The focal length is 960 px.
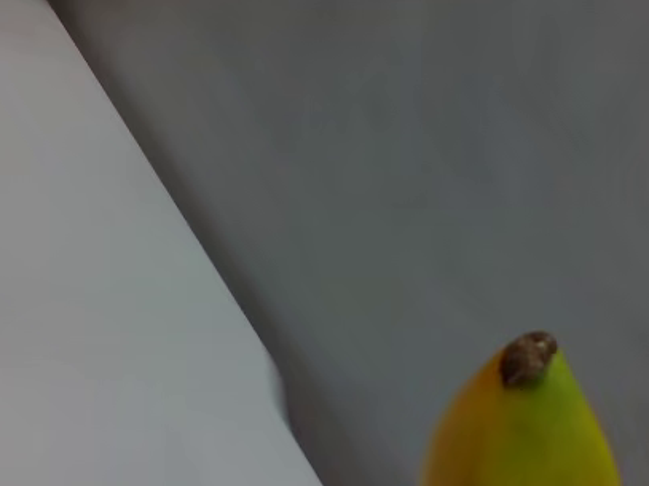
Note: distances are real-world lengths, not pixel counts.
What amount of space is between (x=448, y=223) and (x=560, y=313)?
80mm

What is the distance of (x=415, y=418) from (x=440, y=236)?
0.344ft

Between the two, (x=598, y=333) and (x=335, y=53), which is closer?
(x=598, y=333)

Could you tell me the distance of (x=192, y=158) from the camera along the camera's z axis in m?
0.67

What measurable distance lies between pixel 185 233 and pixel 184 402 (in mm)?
154

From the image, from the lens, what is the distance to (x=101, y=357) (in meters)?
0.49

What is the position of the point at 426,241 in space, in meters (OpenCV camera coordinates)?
(0.057, -0.001, 0.543)

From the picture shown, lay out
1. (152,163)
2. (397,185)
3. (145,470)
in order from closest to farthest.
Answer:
(145,470), (397,185), (152,163)

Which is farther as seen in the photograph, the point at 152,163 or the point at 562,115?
the point at 152,163

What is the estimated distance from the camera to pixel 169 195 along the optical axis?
2.148ft

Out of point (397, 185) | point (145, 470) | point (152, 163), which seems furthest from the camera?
point (152, 163)

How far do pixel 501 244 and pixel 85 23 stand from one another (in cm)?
39.5

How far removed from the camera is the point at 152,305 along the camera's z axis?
21.76 inches

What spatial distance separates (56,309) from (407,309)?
19.5 centimetres

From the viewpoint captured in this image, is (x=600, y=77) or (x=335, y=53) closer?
(x=600, y=77)

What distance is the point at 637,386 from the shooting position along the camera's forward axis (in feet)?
1.54

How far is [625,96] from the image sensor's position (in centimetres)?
47.2

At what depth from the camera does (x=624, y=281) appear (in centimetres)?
47.3

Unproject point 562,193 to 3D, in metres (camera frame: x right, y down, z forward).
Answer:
(0.120, -0.025, 0.492)

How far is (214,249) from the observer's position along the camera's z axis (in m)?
0.64

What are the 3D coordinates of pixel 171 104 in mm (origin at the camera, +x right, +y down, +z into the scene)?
(-108, -98, 682)

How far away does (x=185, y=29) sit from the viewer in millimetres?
672

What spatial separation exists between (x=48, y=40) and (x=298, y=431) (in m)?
0.36
